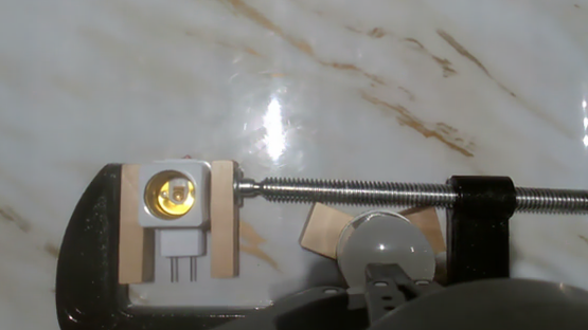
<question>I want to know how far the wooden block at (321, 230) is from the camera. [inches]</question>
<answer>Estimated at 12.0 inches.</answer>
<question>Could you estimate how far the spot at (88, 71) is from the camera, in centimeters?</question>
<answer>Around 33.6 centimeters.</answer>
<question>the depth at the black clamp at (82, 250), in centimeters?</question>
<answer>The camera is 31.5 centimeters from the black clamp at (82, 250).</answer>
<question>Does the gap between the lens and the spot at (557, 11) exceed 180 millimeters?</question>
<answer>yep</answer>
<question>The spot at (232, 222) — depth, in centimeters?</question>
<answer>Roughly 31.1 centimeters.</answer>
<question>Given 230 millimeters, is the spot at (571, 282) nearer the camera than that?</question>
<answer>nope</answer>
